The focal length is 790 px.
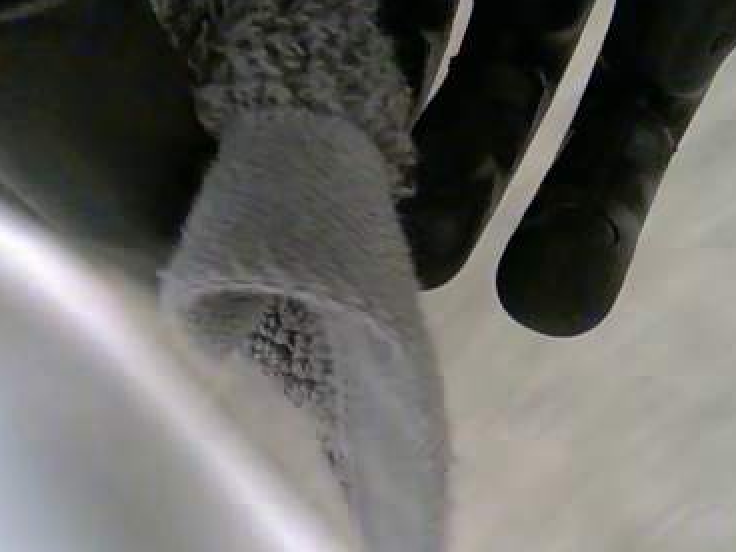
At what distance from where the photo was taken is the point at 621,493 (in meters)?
0.506

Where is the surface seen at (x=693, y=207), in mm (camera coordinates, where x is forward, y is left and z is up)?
(513, -202, 42)

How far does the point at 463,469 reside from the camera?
21.65 inches

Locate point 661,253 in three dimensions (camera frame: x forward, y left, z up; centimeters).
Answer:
(51.8, -18.5, 1.4)

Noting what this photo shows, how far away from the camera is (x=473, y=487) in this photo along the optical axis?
54.5 cm

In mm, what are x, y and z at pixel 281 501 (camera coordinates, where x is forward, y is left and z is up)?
(572, 65, -167)

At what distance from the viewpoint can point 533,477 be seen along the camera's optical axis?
52.9 cm

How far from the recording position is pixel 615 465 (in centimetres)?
51.0

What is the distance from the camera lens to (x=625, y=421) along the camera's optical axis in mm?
512

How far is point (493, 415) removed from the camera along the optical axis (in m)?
0.547

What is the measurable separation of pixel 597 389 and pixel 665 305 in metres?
0.068

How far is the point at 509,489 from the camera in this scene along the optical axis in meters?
0.535

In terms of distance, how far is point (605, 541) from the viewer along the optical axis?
50.5 centimetres

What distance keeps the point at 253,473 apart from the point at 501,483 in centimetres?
18.3
